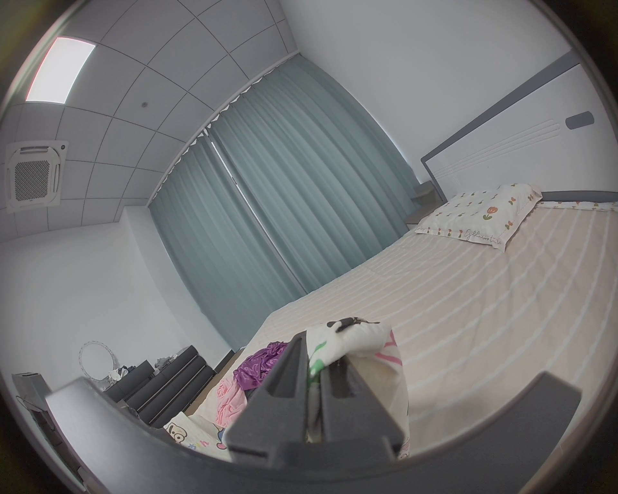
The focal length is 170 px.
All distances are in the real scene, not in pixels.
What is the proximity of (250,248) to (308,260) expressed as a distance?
0.699m

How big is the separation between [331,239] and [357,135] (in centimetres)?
111.0

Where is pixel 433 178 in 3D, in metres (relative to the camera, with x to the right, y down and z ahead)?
(1.034, -0.577, 1.119)

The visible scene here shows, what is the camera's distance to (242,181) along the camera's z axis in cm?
175.9

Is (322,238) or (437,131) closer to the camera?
(437,131)

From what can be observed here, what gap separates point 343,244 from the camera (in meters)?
1.671

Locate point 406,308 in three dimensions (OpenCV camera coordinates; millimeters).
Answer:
(359, 223, 539)

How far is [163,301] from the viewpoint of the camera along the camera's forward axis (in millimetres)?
1793

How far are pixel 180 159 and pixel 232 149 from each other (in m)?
1.001

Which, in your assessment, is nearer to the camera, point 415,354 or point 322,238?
point 415,354

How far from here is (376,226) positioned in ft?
5.197

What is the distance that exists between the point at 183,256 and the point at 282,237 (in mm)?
1653

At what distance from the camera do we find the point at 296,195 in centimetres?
167.7

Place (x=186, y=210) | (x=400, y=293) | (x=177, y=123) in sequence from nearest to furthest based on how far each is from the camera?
(x=400, y=293) < (x=177, y=123) < (x=186, y=210)

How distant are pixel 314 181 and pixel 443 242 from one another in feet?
4.202

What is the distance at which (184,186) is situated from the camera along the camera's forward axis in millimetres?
1934

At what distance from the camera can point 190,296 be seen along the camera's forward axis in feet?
7.208

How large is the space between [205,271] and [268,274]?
3.285 ft

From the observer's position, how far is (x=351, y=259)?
167.8cm

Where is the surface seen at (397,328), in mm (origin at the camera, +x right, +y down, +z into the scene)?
(292, 264, 471)

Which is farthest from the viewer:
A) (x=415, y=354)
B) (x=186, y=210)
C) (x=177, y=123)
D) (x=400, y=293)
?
(x=186, y=210)

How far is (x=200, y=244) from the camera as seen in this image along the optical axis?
2024 millimetres

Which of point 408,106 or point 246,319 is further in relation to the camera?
point 246,319
